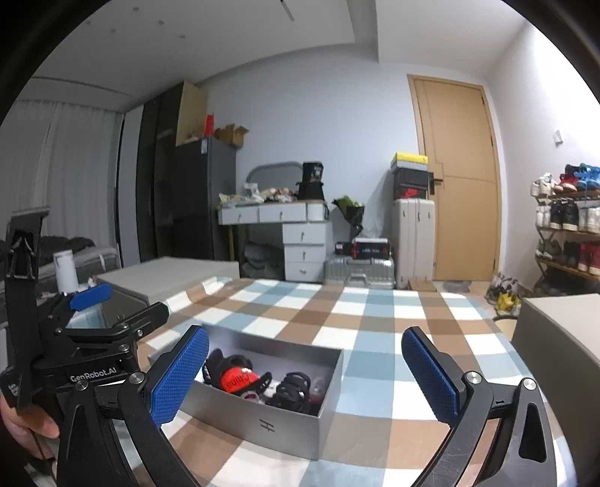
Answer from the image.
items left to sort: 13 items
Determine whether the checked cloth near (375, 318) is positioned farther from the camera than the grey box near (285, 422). Yep
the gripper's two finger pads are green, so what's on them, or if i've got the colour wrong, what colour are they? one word blue
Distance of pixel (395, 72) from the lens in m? Approximately 1.67 m
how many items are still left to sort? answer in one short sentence there are 13 items left to sort.
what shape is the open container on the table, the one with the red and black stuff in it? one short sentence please it's rectangular.
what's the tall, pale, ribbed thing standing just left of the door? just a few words an upright suitcase
